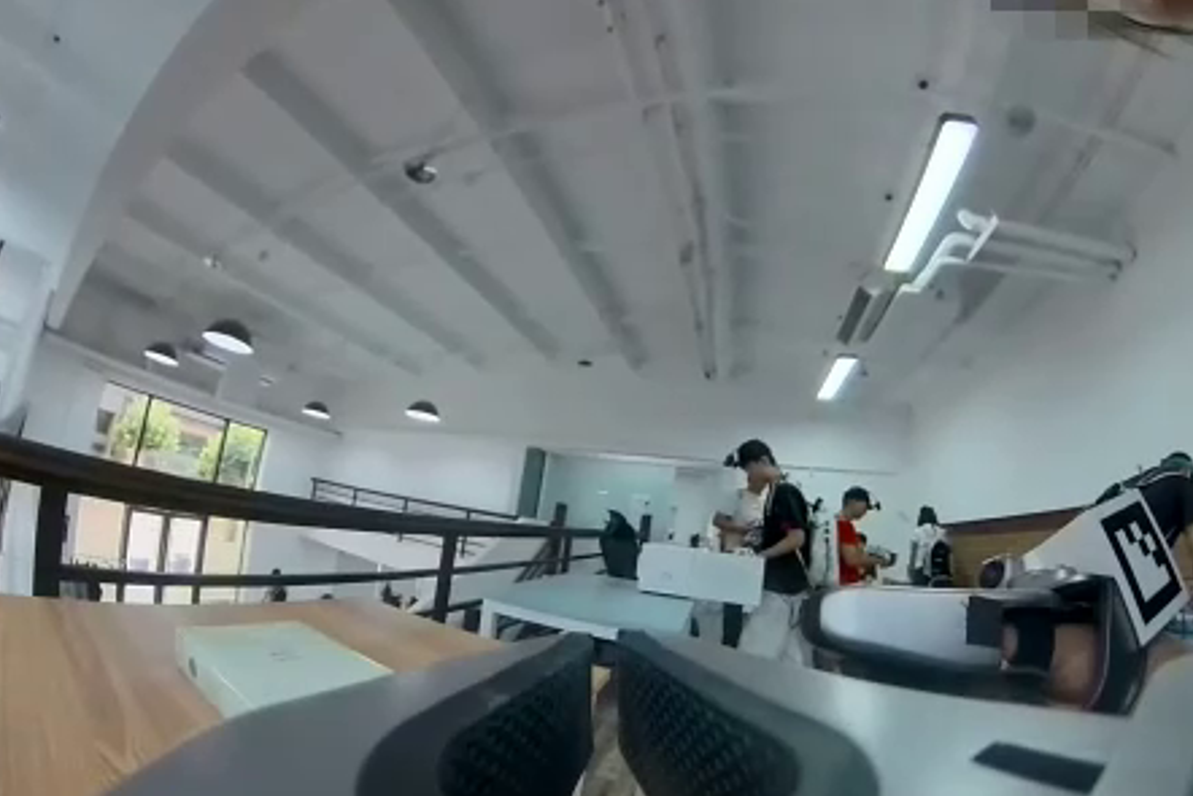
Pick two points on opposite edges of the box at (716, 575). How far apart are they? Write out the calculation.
Real span: about 65.1 cm
Edges: (641, 564), (761, 583)
Span in the image = sqrt((761 - 641)^2 + (583 - 564)^2) = 121 px
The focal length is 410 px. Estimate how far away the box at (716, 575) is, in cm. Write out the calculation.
Distance from the camera = focal length * real span / span in the image = 410 * 65.1 / 121 = 220.6 cm
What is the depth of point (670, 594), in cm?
214.3
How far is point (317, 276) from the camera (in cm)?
469.9
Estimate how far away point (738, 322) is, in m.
4.752
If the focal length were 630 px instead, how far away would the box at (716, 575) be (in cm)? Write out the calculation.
Distance from the camera = focal length * real span / span in the image = 630 * 65.1 / 121 = 339.0 cm
